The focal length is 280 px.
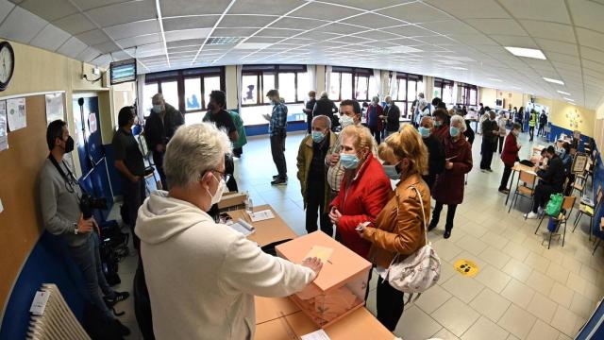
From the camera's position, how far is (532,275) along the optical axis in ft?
11.1

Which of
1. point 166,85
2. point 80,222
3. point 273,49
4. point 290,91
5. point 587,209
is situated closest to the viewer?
point 80,222

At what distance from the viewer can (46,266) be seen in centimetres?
216

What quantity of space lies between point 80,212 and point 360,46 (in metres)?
5.73

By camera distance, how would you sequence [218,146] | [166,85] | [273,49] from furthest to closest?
[166,85]
[273,49]
[218,146]

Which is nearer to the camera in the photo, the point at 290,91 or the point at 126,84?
the point at 126,84

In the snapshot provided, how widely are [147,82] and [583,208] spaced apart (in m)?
11.6

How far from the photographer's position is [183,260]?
881 mm

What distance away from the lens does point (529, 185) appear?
6.45 metres

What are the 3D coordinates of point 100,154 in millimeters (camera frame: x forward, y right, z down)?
(4758, -3435, -265)

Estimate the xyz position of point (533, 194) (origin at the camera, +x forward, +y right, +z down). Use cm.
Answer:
(495, 411, 43)

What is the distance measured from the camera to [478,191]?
6023 millimetres

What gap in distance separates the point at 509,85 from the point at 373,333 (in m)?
13.3

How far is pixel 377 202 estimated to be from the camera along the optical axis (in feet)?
6.35

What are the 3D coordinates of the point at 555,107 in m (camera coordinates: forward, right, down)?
(14.95, 13.58, -3.36)

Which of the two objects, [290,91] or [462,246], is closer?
[462,246]

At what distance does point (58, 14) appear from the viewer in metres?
2.21

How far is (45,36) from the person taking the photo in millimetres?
2426

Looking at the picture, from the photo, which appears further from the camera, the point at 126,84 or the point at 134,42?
the point at 126,84

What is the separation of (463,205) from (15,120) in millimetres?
6127

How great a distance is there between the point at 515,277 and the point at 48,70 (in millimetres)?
5498

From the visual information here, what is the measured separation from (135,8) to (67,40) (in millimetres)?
985

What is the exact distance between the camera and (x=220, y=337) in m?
0.95
